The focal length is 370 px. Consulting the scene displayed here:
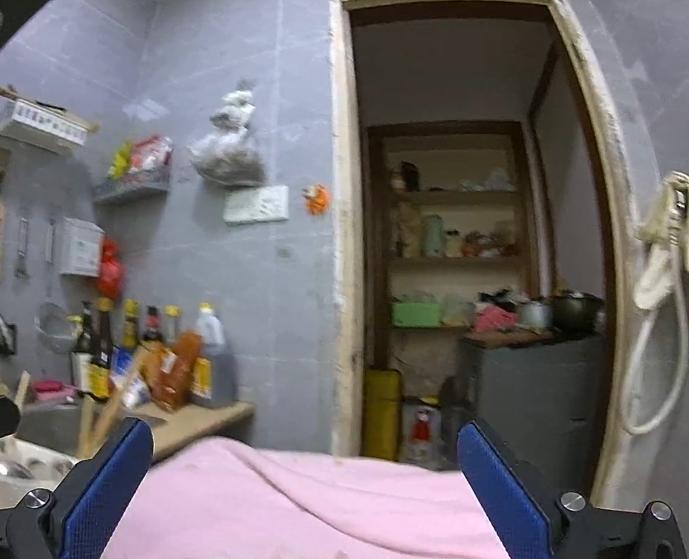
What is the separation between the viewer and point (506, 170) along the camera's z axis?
2.063 m

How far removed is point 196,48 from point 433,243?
158.3 cm

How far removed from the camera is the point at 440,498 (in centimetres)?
38.4

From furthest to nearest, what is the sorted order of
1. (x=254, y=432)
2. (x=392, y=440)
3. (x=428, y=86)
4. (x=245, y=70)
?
(x=428, y=86) → (x=392, y=440) → (x=245, y=70) → (x=254, y=432)

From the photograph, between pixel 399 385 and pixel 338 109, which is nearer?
pixel 338 109

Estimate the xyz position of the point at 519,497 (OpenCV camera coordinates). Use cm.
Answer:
(4.4, 5.0, 7.0)

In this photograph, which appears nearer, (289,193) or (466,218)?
(289,193)

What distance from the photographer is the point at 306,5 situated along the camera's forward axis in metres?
0.950

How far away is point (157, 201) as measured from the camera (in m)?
1.001

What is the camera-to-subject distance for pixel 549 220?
1751 millimetres

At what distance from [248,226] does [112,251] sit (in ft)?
1.486

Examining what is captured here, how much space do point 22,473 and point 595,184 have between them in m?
1.241

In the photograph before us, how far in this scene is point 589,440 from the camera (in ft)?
3.263

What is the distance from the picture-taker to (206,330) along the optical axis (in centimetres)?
83.7

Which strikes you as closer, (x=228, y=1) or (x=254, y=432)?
(x=254, y=432)

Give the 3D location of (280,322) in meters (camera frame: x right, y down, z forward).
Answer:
(-0.155, 0.104, 0.879)

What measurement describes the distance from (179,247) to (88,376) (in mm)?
442

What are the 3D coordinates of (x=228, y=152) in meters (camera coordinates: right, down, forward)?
(-0.280, -0.322, 0.848)

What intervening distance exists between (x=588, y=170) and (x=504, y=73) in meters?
0.987

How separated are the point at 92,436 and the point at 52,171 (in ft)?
3.170

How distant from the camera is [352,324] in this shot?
2.828 feet

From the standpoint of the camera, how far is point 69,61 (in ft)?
2.536

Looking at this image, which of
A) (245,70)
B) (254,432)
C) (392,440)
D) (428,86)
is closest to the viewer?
(254,432)
